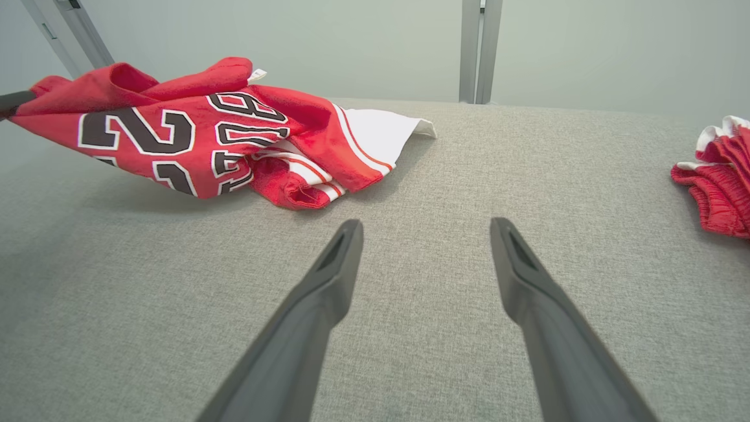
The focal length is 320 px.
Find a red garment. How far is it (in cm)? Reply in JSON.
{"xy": [191, 131], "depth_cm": 26.4}
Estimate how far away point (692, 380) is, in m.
0.177
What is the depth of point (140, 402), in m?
0.189
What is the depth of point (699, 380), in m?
0.176
